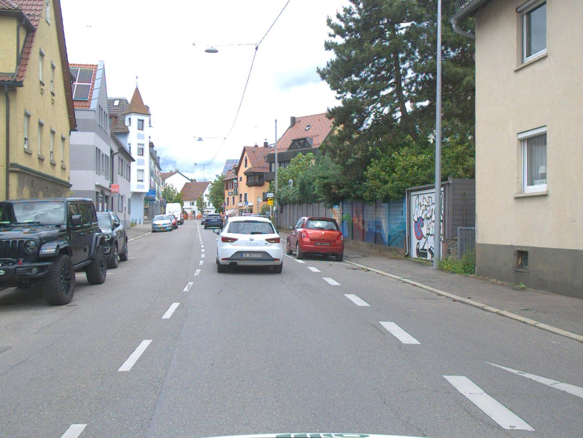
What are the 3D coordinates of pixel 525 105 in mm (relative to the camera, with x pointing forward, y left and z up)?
(13563, -5401, 2487)

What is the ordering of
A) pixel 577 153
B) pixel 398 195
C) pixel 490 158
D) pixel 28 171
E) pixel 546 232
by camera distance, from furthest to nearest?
pixel 28 171, pixel 398 195, pixel 490 158, pixel 546 232, pixel 577 153

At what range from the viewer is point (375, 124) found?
2444 cm

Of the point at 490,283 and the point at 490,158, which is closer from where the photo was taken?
the point at 490,283

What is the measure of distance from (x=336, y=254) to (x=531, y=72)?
32.8ft

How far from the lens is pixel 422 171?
20.9 m

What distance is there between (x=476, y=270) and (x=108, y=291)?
384 inches

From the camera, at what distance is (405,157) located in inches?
872

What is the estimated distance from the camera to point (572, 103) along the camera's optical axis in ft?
39.0

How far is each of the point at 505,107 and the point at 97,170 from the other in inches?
1262

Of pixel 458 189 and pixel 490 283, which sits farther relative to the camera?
pixel 458 189

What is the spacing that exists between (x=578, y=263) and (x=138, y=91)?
69283 millimetres

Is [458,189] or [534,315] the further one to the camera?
[458,189]

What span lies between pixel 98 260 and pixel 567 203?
1012 centimetres

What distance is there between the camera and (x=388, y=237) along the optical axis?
23.3 m

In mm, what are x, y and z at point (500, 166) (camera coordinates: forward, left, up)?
(14670, -5208, 1253)

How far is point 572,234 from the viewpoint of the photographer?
1192 centimetres

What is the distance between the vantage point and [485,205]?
15381 mm

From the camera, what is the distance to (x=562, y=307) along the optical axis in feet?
34.2

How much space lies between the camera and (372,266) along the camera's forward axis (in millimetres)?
18604

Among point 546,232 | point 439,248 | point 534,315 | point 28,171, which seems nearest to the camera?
point 534,315

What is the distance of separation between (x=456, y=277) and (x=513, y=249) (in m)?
1.82

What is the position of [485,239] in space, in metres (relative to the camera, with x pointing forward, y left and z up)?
(15.40, -5.08, -0.52)
